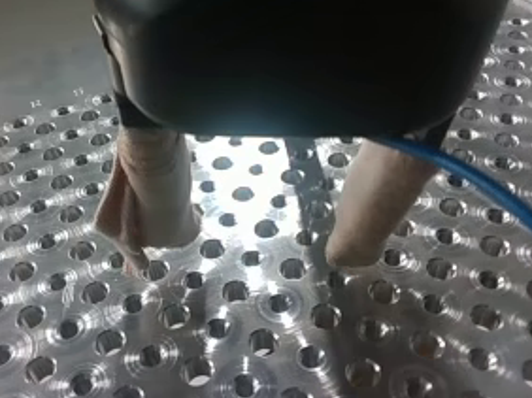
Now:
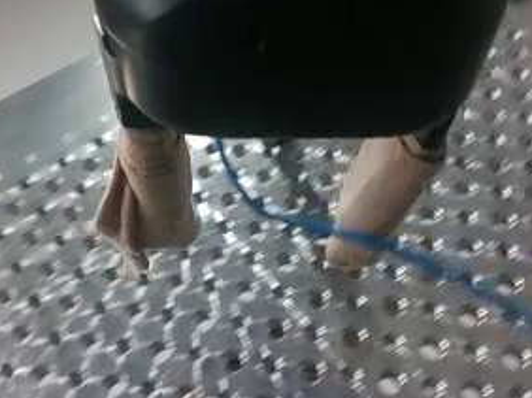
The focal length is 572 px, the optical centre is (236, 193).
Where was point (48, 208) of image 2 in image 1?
[32, 145]
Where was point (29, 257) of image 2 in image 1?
out of view
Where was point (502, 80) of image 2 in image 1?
out of view
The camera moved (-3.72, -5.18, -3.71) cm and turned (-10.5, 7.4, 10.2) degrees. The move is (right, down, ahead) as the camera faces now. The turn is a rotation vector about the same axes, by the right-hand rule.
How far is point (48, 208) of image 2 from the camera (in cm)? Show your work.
Match in image 1: (32, 145)
Lens distortion: small
Without the rotation = (32, 145) rotated by (10.5, -7.4, -10.2) degrees = (-78, 79)
Parallax in y = 79 - 208 = -129 px
Pixels from centre = 79 - 193 = -114 px
Depth = (focal length * move down - pixels from centre * move ahead) / parallax = (572 * (-5.18) - (-114) * (-3.71)) / (-129) = (-2962.96 - 422.94) / (-129) = -3385.9 / (-129) = 26.2 cm
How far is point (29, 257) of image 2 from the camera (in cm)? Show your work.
Match in image 1: out of view, so can't triangulate
Depth by eye ≈ 24.8 cm
